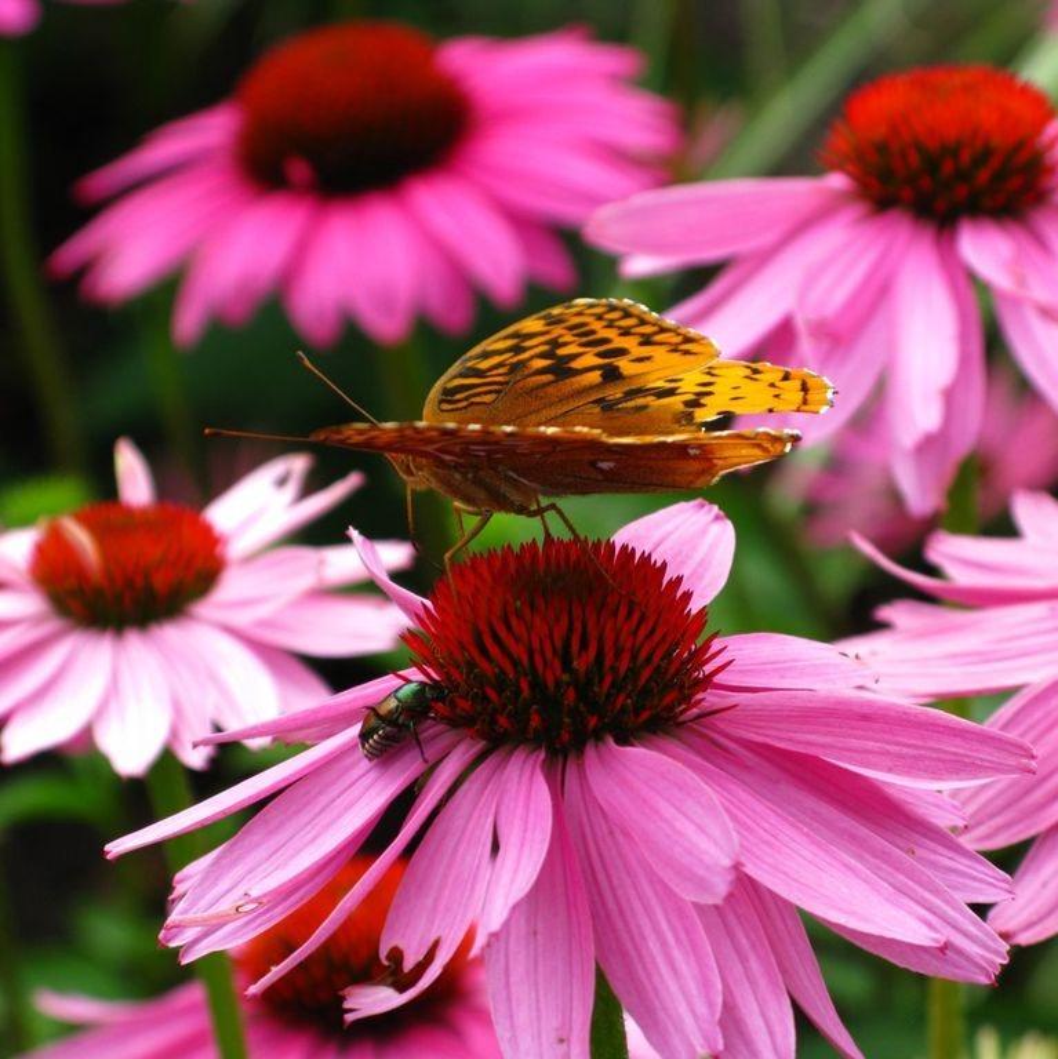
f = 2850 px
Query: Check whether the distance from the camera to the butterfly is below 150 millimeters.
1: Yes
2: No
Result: 2: No
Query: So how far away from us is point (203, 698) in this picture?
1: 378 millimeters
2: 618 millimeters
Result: 1: 378 millimeters
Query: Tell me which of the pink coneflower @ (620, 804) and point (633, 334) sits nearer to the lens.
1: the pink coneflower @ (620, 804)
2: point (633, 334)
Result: 1: the pink coneflower @ (620, 804)
